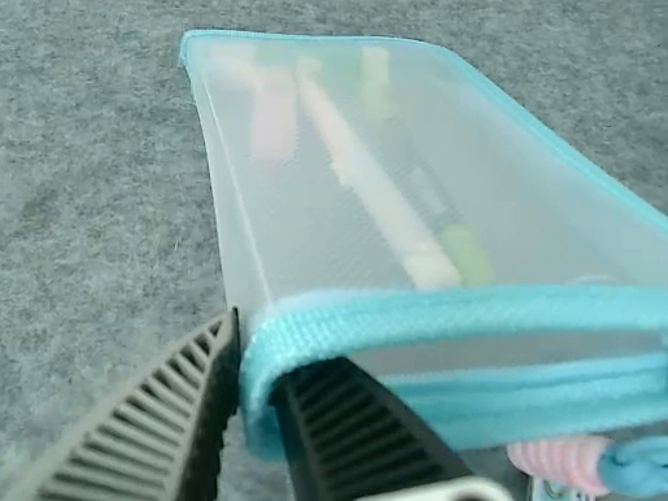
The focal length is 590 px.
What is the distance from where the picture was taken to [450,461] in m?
0.086

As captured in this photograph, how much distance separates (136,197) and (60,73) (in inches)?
2.50

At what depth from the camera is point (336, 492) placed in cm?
8.1

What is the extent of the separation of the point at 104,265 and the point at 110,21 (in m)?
0.111

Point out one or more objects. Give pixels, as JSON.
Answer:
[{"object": "coloured stationery", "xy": [362, 199]}]

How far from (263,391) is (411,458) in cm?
3.4

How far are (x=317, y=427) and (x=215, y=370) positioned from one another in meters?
0.024

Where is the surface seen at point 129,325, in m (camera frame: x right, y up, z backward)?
(-0.064, -0.023, -0.181)

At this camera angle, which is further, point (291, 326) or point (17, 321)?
point (17, 321)

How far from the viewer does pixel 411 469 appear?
0.083 meters

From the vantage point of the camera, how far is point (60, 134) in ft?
0.682

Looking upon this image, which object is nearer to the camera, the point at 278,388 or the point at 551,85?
the point at 278,388

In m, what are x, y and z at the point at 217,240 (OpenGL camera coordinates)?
(-0.040, 0.003, -0.200)

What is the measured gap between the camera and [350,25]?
0.866ft

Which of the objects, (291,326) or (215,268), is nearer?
(291,326)

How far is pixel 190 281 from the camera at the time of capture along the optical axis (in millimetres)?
191

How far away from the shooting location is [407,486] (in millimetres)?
80

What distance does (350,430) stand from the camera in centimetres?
9.3
